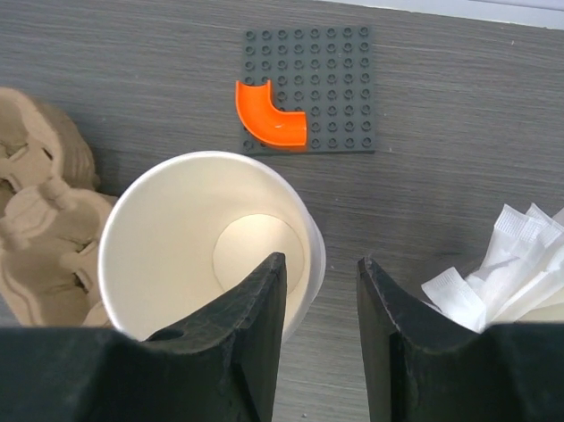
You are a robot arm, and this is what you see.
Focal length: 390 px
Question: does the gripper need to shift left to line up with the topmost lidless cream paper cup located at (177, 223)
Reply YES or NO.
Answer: YES

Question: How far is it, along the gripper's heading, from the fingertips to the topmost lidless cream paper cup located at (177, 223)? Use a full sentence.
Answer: The axial distance from the jaws to the topmost lidless cream paper cup located at (177, 223) is 39 millimetres.

